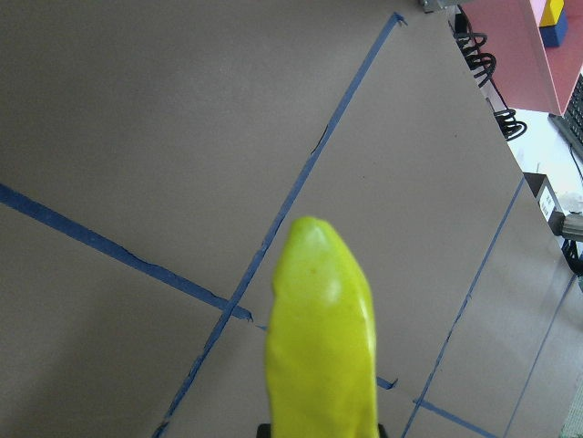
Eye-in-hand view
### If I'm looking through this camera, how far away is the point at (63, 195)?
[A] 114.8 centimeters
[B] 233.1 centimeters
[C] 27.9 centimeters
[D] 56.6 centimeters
C

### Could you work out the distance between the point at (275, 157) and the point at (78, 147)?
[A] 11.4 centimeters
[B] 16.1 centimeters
B

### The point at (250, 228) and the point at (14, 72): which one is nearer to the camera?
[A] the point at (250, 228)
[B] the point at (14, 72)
B

